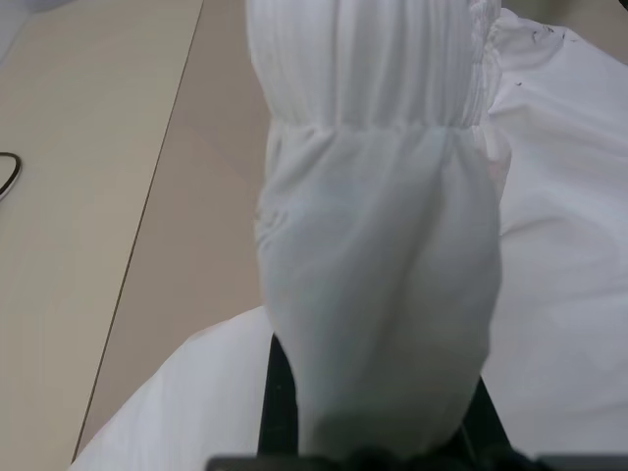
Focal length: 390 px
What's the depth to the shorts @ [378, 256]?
about 0.066 m
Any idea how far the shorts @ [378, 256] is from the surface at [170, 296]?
about 0.223 m
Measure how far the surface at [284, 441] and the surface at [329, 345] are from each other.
about 0.018 m
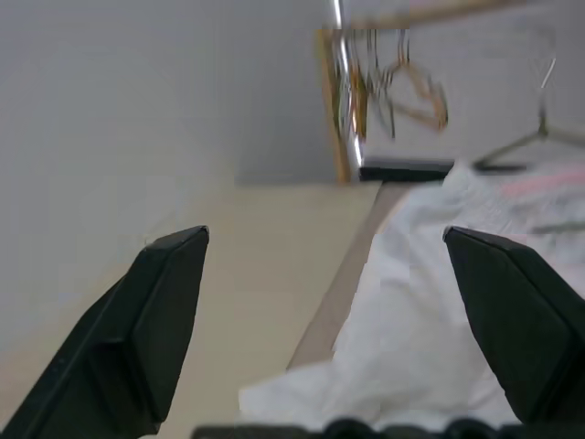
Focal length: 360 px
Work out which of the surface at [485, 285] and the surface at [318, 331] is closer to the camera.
the surface at [485, 285]
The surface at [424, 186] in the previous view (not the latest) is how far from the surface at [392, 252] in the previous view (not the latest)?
about 0.012 m
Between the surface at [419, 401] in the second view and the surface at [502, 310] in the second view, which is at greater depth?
the surface at [419, 401] in the second view
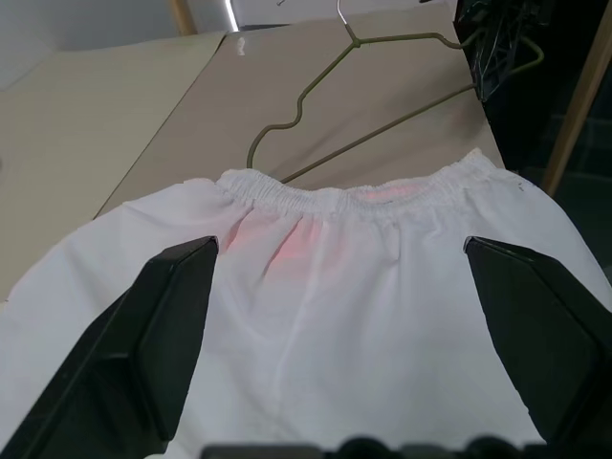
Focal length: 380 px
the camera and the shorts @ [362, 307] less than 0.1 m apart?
no
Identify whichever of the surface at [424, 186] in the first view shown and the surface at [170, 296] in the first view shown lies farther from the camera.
the surface at [170, 296] in the first view shown
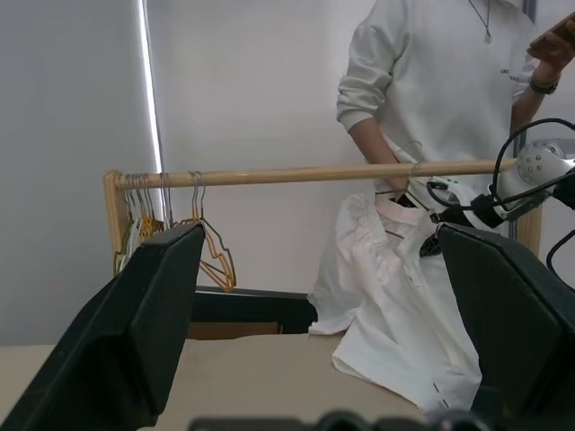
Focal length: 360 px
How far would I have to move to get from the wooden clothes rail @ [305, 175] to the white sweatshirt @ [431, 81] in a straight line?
about 0.403 m
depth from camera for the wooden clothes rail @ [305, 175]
about 0.735 m
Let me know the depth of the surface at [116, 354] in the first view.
about 0.252 m
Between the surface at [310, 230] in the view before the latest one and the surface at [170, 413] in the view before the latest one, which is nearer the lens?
the surface at [170, 413] in the view before the latest one
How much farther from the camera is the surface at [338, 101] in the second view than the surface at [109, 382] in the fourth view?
0.669 m
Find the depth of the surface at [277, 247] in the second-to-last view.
about 0.279 m
